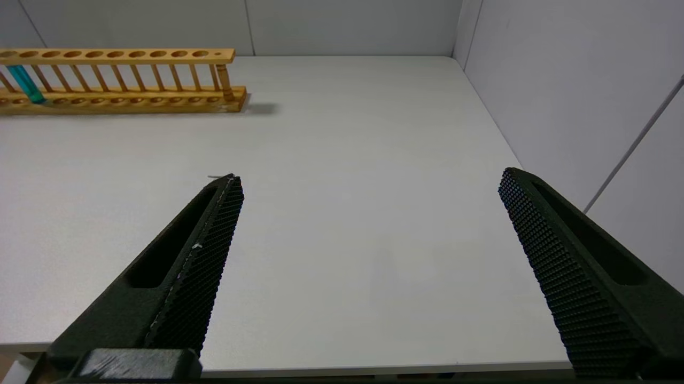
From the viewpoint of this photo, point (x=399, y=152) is 0.49 m away.
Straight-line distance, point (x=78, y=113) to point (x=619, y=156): 0.69 m.
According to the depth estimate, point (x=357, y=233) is 0.36 m from the camera.
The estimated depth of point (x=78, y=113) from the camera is 0.52 m.
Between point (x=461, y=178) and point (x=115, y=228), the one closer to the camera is point (x=115, y=228).
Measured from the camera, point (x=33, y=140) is 0.44 m away.
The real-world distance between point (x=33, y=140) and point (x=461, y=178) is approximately 0.55 m.
